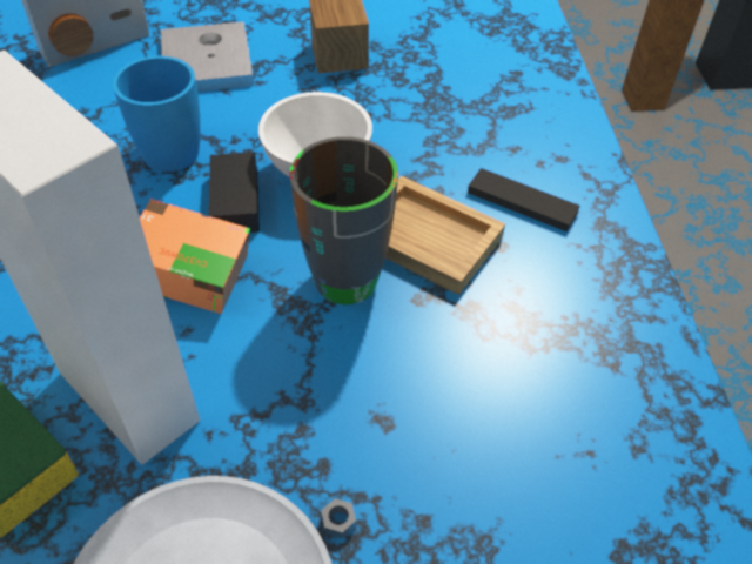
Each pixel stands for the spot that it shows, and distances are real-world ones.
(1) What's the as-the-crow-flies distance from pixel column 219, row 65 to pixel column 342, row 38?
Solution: Approx. 12.2 centimeters
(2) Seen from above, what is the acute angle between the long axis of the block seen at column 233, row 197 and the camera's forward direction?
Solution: Approx. 8 deg
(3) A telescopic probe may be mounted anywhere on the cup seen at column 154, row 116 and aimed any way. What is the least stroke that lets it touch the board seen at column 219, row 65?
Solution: Approx. 5.7 centimeters
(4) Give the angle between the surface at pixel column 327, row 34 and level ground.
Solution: Approx. 90 deg
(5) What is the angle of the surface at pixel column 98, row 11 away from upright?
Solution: Approx. 0 deg
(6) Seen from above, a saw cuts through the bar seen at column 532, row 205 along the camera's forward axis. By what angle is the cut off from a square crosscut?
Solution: Approx. 30 deg
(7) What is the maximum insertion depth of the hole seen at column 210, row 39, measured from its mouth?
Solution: Approx. 1.0 centimeters
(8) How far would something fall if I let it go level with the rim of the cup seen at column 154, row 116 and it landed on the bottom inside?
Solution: Approx. 7.1 centimeters
